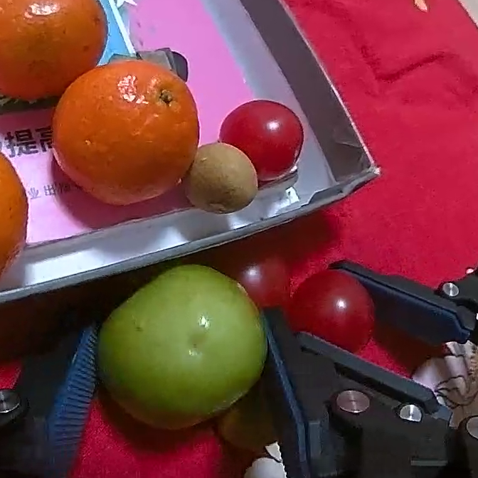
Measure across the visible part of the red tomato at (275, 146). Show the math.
Real span ≈ 2.9 cm
Edge pixels: (238, 106), (295, 168)
Span in pixels = sqrt((295 - 238)^2 + (168 - 106)^2) = 84 px
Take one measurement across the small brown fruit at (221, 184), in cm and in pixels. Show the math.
Real span ≈ 2.2 cm
Edge pixels: (208, 211), (238, 149)
Span in pixels = sqrt((238 - 208)^2 + (211 - 149)^2) = 69 px
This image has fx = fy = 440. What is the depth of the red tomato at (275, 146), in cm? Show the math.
Depth = focal length * real span / span in pixels = 440 * 2.9 / 84 = 15.2 cm
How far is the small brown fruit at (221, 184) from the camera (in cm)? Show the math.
Depth = focal length * real span / span in pixels = 440 * 2.2 / 69 = 14.0 cm
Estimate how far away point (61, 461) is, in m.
0.07
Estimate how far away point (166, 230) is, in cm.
14.0
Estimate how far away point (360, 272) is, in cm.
15.1
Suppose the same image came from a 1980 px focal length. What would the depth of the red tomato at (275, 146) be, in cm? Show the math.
Depth = focal length * real span / span in pixels = 1980 * 2.9 / 84 = 68.4 cm
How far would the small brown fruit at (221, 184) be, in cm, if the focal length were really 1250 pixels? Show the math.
Depth = focal length * real span / span in pixels = 1250 * 2.2 / 69 = 39.9 cm
